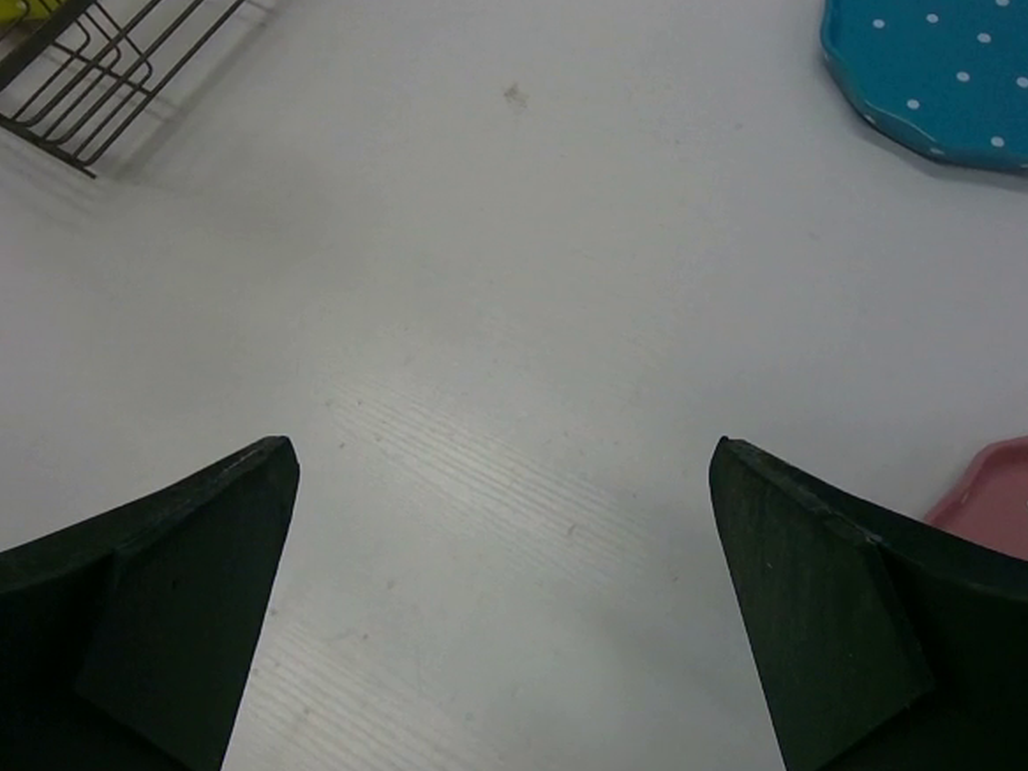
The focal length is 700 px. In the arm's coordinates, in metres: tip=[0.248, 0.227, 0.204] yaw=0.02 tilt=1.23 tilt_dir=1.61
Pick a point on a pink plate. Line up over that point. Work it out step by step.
Pink plate: at (1007, 503)
Where the gripper would land: (537, 550)
Offset right in the picture ≈ 0.220 m
Offset up in the picture ≈ 0.017 m
Picture right, in the arm's axes = (cos(yaw), sin(yaw)) = (cos(0.02), sin(0.02)) = (1.000, 0.020)
Picture up, in the arm's axes = (-sin(yaw), cos(yaw)) = (-0.020, 1.000)
Move = offset right × picture right + offset up × picture up = 0.220 × (1.000, 0.020) + 0.017 × (-0.020, 1.000) = (0.220, 0.021) m
New position = tip + move = (0.248, 0.227) + (0.220, 0.021) = (0.468, 0.248) m
Distance to move = √(0.220² + 0.021²) = 0.221 m
Already lined up (within 0.02 m)? 0.221 ≥ 0.02, so no
